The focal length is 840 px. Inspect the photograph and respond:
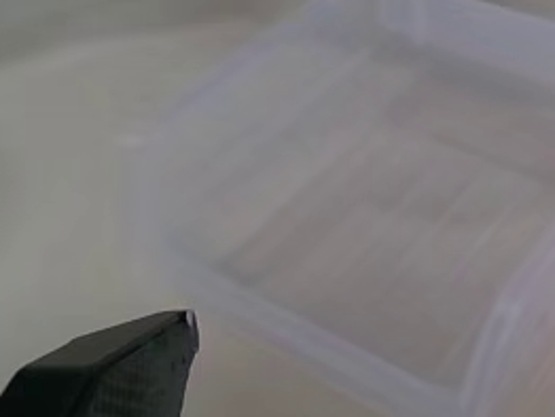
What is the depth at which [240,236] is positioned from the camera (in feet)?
0.80

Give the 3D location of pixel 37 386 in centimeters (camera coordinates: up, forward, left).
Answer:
(-1.6, 7.8, 2.1)

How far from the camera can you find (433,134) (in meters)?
0.27

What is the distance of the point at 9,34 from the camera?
34.6 centimetres

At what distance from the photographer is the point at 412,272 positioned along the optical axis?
0.733 feet

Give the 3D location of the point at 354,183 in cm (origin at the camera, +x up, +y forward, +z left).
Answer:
(0.8, 25.5, -2.4)

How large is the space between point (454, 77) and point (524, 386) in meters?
0.13

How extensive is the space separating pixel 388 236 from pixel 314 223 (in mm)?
22

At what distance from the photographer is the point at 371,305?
0.708ft

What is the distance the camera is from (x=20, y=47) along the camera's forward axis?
1.109 ft

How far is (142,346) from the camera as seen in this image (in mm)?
91

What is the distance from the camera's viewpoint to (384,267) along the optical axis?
8.91 inches

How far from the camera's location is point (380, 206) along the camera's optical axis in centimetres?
24.6

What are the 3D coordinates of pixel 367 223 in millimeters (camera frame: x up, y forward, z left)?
(-4, 241, -26)
